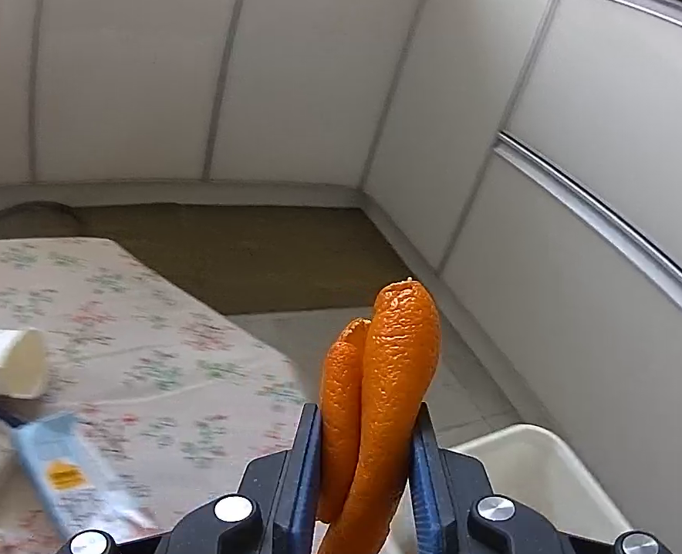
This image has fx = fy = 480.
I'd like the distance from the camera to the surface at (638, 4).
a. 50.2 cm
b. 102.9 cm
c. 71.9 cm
a
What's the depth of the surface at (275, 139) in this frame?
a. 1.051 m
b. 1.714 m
a
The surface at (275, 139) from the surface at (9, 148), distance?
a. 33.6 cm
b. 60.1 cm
b
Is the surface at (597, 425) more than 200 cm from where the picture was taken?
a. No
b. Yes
a
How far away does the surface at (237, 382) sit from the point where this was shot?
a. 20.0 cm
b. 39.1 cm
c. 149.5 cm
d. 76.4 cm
b
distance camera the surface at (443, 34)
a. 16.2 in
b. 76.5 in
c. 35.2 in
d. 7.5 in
c
